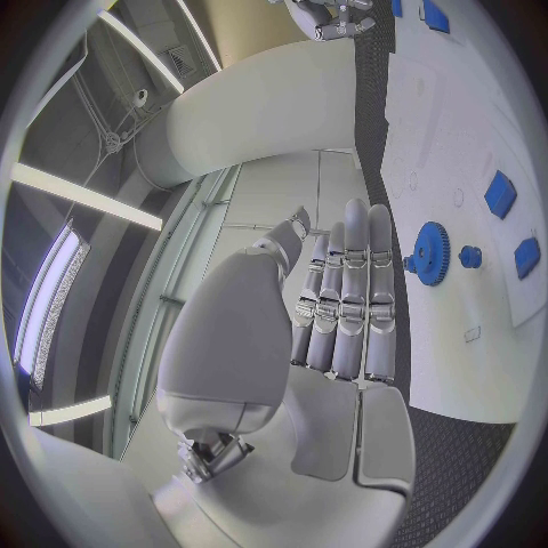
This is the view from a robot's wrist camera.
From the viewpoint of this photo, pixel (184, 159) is 4.2ft away.
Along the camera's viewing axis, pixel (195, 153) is 4.1ft out.
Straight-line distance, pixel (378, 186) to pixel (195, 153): 5.3ft.
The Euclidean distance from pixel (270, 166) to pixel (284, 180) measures 1.0ft.
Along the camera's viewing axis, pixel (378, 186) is 0.9ft out.
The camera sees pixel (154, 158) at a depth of 3.8ft.
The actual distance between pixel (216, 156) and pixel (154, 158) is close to 2.3ft.
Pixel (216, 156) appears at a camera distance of 4.3ft.
